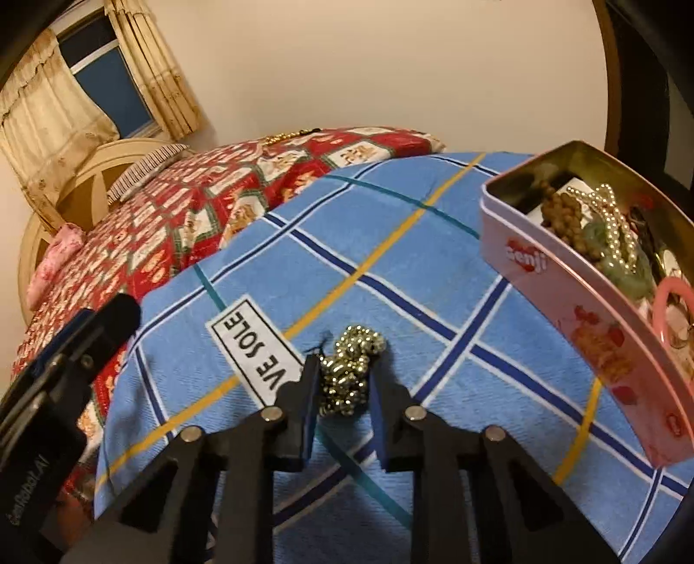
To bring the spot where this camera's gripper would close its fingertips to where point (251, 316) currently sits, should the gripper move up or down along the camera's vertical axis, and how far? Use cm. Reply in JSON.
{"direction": "up", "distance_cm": 2.4}

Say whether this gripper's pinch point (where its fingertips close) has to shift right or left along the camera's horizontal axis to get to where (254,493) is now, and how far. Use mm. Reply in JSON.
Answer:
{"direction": "left", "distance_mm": 20}

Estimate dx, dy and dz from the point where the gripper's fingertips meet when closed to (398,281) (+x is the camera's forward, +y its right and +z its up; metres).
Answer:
(0.027, 0.034, 0.045)

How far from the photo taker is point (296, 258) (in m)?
0.19

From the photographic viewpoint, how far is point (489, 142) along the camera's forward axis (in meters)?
0.92

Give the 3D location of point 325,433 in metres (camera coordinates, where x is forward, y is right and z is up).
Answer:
(0.112, -0.006, -0.063)

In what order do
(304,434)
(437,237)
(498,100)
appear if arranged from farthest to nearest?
(498,100) > (437,237) > (304,434)

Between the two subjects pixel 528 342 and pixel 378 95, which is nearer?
pixel 528 342

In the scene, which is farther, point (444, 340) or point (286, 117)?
point (286, 117)

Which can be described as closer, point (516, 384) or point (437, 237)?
point (516, 384)

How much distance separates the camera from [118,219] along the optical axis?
0.82m

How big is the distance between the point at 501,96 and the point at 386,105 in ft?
1.96

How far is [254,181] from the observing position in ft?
1.03

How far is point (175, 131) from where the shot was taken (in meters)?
1.40

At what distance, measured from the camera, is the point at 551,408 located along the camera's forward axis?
8.4cm

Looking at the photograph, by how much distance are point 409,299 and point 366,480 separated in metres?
0.10

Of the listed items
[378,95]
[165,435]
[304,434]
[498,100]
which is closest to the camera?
[304,434]

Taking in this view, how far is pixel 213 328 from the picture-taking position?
0.17 metres

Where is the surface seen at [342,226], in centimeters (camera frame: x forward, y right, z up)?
(19.8, 0.3, 5.3)

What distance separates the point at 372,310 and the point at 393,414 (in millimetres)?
76

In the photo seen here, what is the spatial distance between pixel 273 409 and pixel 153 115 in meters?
2.22

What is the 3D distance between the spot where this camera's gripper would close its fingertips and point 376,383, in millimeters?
35

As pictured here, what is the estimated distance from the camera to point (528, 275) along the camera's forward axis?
115 millimetres

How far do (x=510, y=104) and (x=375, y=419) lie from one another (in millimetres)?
1252

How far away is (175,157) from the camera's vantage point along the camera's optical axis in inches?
50.74

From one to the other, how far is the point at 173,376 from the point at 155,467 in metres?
0.11

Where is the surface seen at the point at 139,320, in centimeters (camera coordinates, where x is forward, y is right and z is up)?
(9.4, -8.9, -1.0)
